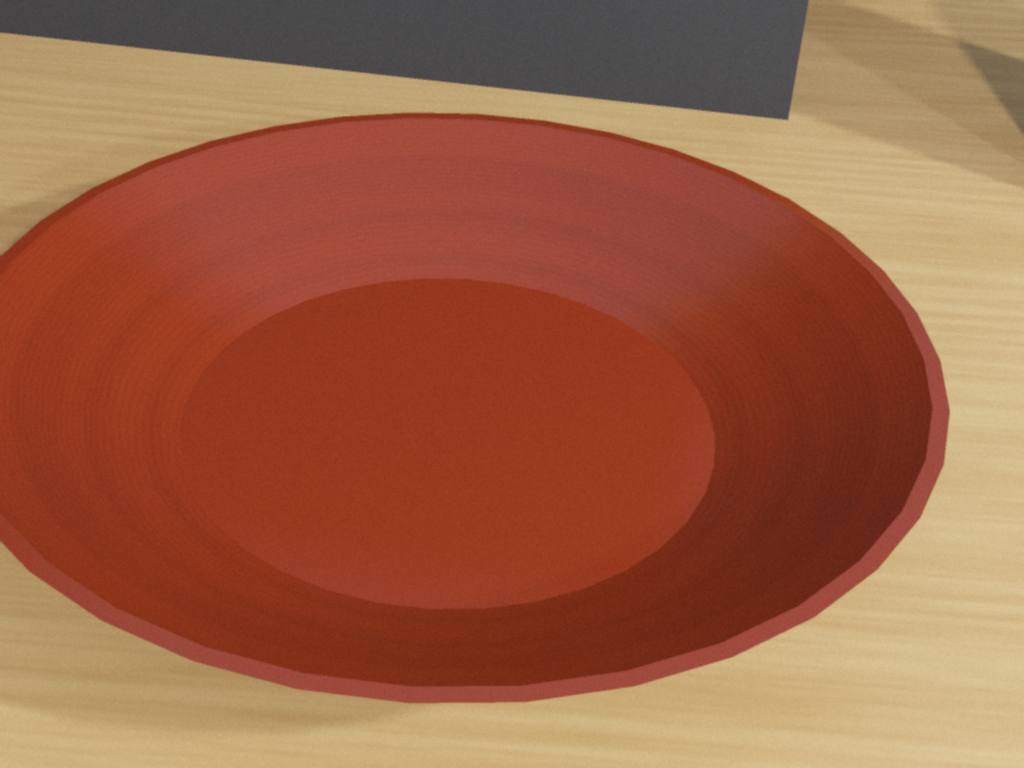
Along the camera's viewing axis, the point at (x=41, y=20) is 422 mm out.
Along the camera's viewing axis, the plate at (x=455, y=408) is 290 mm out.
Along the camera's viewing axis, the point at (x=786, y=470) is 270 mm out.
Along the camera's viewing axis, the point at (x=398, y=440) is 281 mm out.
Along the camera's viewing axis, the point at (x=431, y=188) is 337 mm out.
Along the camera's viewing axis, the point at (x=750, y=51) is 396 mm out.
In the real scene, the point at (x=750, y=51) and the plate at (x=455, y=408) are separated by 158 mm, point to point.
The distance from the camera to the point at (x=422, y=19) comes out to 405 mm.
